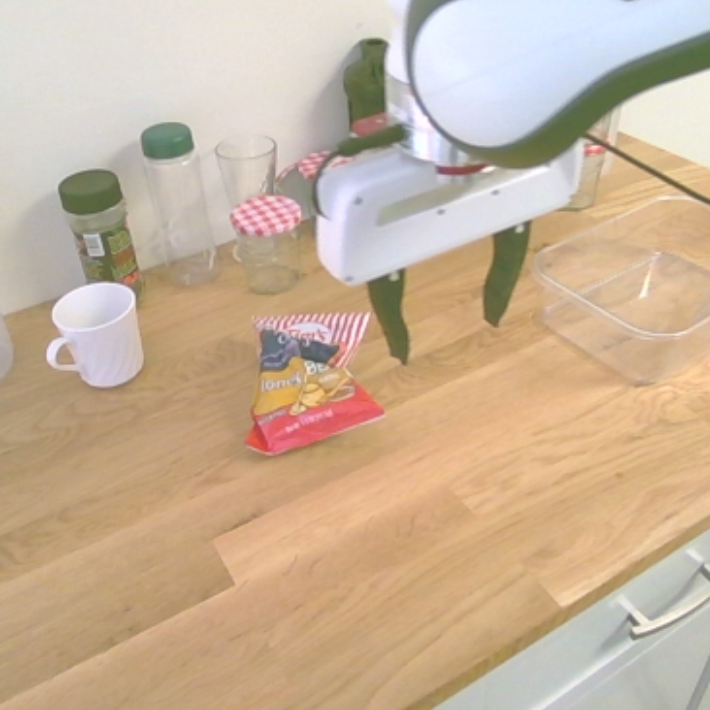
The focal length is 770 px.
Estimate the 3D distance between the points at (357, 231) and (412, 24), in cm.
16.6
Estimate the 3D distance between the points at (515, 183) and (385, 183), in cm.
10.7
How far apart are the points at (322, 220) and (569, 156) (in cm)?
18.2
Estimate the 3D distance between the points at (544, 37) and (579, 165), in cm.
25.9
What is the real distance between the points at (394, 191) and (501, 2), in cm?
18.9
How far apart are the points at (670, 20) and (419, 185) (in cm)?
22.6
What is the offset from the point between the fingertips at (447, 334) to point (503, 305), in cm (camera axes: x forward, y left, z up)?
-0.7, -4.3, 2.3
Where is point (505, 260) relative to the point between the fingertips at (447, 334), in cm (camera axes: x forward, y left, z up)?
-3.4, -3.8, 5.6
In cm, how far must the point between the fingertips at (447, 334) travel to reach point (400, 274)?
9.7
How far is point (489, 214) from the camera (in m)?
0.534
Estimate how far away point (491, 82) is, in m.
0.317
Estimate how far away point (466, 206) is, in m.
0.521
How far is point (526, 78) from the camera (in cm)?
31.0
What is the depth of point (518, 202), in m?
0.541
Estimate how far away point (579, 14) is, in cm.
29.1
